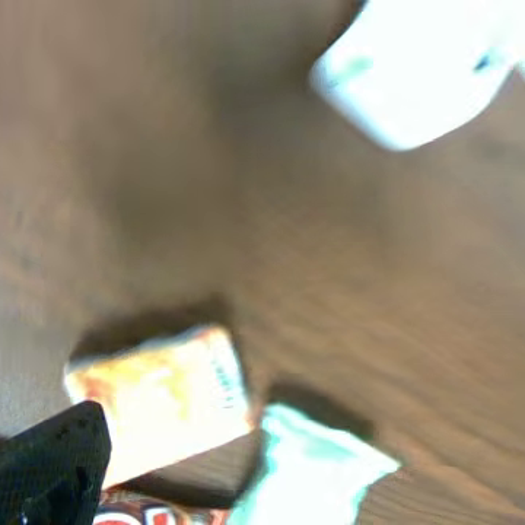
**Question:** Would telling the robot to swing its gripper rightward in the camera frame send it away from it or toward it, with respect to the snack packet @ (166, 387)?
**Answer:** away from it

**Question:** Suppose this picture is shown in an ordinary, unmirrored preview. Does the teal-labelled package appear on the left or right side of the snack packet @ (166, 387)?
**Answer:** right

